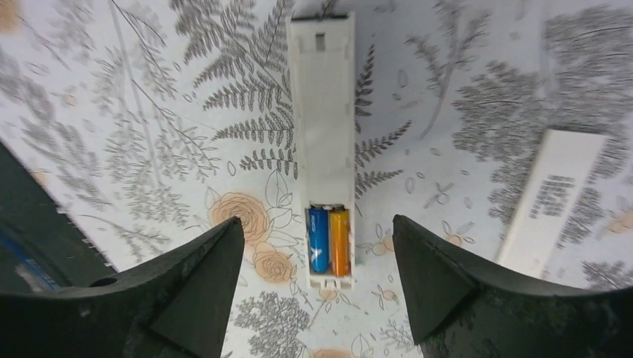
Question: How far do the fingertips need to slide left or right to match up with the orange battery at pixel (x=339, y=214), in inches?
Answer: right 0.4 inches

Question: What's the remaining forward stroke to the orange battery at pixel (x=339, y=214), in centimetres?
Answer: 1.7 centimetres

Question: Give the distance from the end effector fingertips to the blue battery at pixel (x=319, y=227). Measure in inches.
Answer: 1.2 inches

